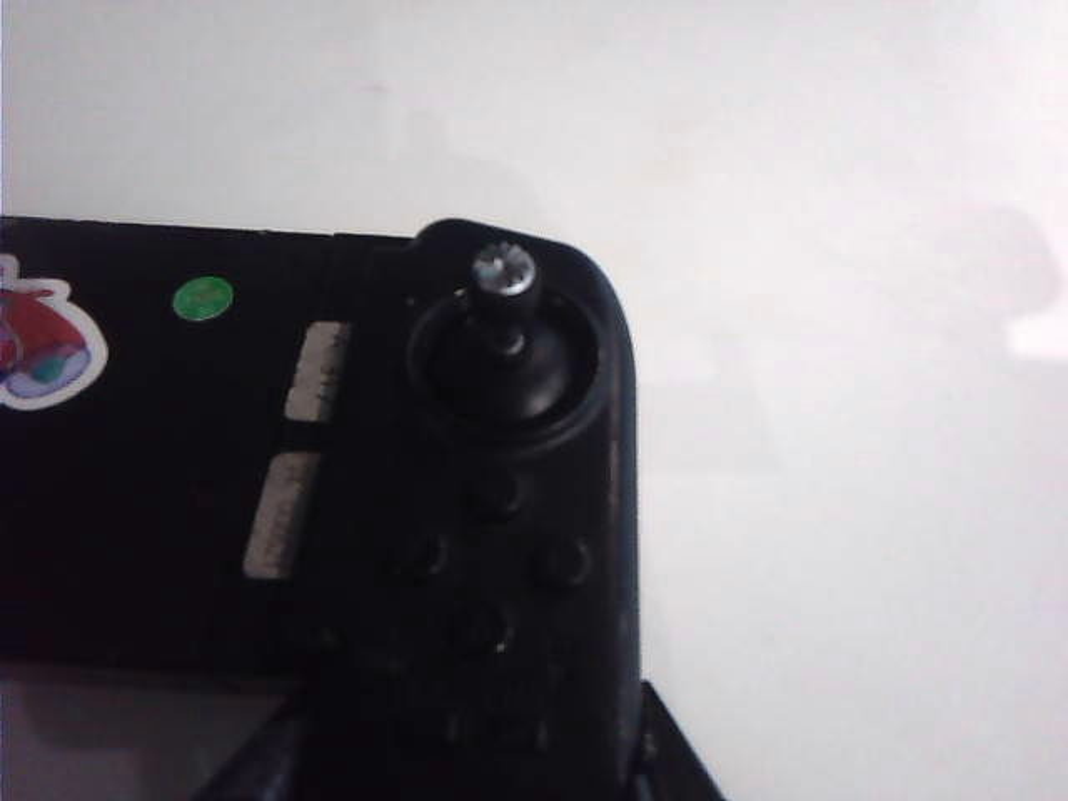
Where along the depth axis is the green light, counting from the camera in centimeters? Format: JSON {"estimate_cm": 13.0}
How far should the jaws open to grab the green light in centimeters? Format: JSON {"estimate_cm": 1.1}
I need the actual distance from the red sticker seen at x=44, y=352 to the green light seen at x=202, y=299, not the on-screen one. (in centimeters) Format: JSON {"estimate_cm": 2.6}
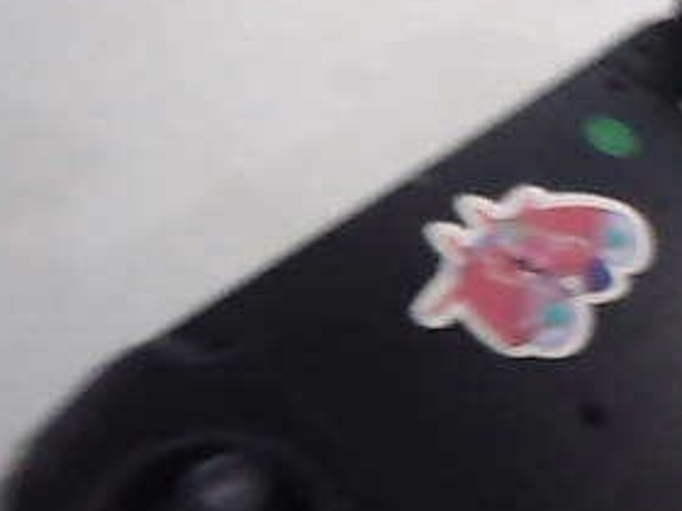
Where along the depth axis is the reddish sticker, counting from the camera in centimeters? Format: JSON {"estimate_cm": 20.1}
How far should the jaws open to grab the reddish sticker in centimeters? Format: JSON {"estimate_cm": 3.7}
